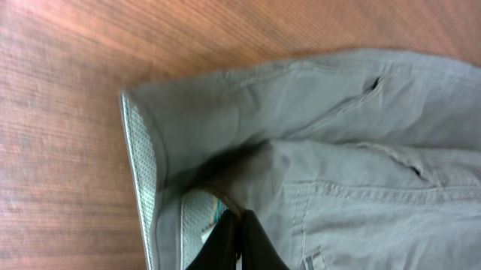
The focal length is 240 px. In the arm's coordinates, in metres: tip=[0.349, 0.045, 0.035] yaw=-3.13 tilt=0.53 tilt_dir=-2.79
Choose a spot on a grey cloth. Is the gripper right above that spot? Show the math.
Grey cloth: pixel (328, 141)
Going straight down, the gripper lands at: (211, 189)
Gap right in the image ≈ 0.103 m
Gap up in the image ≈ 0.004 m
Image right, in the arm's axes = (cos(yaw), sin(yaw)) = (cos(-3.13), sin(-3.13)) = (-1.000, -0.012)
Image up, in the arm's axes = (-sin(yaw), cos(yaw)) = (0.012, -1.000)
Move = gap right × image right + gap up × image up = 0.103 × (-1.000, -0.012) + 0.004 × (0.012, -1.000) = (-0.103, -0.005) m
Goal = tip + move = (0.349, 0.045) + (-0.103, -0.005) = (0.246, 0.040) m
Distance to move = √((-0.103)² + (-0.005)²) = 0.103 m
Lined up (within 0.02 m)? 0.103 ≥ 0.02, so no
